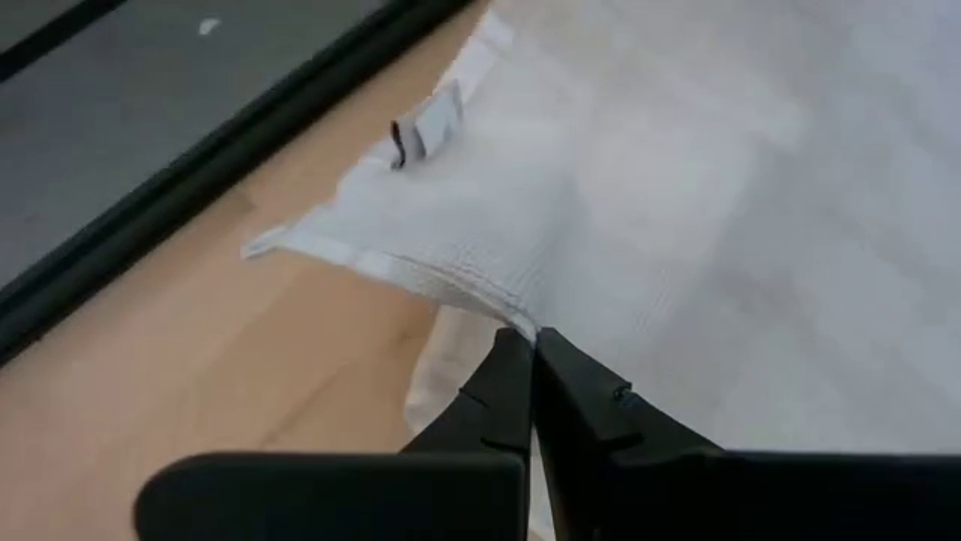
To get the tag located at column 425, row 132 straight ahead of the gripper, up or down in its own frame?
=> up
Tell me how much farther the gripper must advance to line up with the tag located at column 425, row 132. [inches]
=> about 2.9 inches
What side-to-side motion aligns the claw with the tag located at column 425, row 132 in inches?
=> 1.2 inches left
